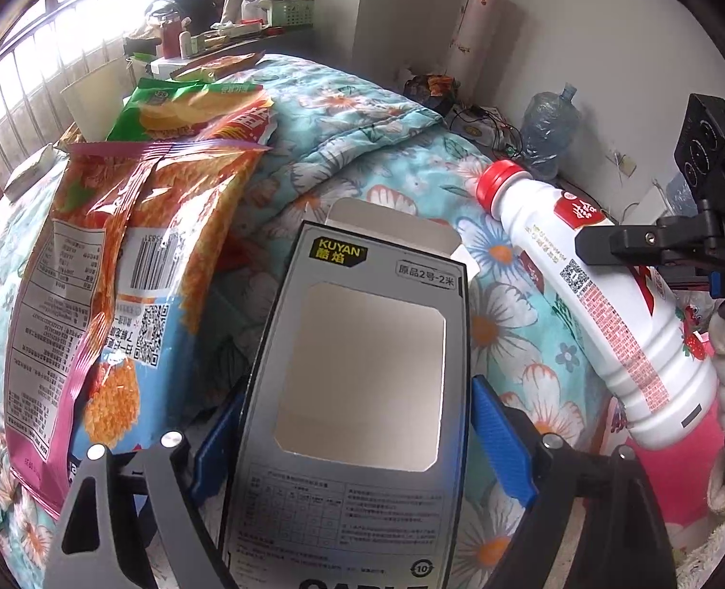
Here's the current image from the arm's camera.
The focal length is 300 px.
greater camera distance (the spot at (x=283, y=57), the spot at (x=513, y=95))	The spot at (x=513, y=95).
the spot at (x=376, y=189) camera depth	7 in.
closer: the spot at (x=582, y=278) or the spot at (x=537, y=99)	The spot at (x=582, y=278).
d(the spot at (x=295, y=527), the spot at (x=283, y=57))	18 in.
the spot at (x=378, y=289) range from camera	4 in.
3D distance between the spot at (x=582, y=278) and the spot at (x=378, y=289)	4 in.
